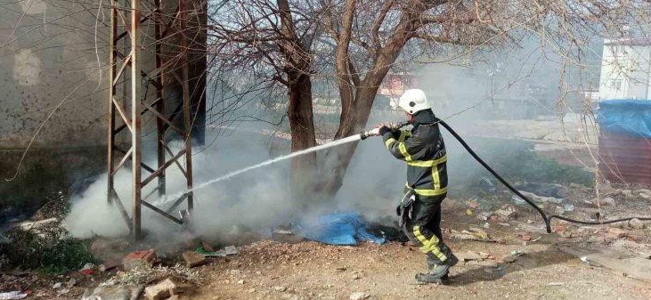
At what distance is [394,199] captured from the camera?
859cm

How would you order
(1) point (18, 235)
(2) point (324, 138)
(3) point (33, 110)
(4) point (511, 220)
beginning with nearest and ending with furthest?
1. (1) point (18, 235)
2. (3) point (33, 110)
3. (4) point (511, 220)
4. (2) point (324, 138)

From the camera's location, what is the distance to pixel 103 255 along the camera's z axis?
5.31 m

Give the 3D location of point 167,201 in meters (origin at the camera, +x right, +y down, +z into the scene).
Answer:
(-2.05, 0.67, 6.62)

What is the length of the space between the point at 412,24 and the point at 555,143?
612 inches

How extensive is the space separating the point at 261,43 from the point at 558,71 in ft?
10.8

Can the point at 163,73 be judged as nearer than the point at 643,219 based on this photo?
Yes

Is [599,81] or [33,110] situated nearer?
[599,81]

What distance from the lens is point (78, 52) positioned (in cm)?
698

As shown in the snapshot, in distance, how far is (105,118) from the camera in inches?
288

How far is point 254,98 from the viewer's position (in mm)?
7630

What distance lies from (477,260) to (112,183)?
4.26m

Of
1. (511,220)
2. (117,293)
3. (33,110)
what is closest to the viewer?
(117,293)

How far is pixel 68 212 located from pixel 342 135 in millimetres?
3598

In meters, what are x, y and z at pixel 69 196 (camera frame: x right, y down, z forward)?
(-3.44, 0.62, 6.82)

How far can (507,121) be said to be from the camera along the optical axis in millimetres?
27929

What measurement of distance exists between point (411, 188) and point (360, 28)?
2869mm

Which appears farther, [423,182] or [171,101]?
[171,101]

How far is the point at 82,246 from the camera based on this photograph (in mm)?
5401

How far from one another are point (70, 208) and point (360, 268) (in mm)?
3731

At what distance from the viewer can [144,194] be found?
6.89 m

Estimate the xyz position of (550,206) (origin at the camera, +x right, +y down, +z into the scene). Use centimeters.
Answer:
(392, 99, 884)

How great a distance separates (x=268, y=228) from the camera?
6462mm
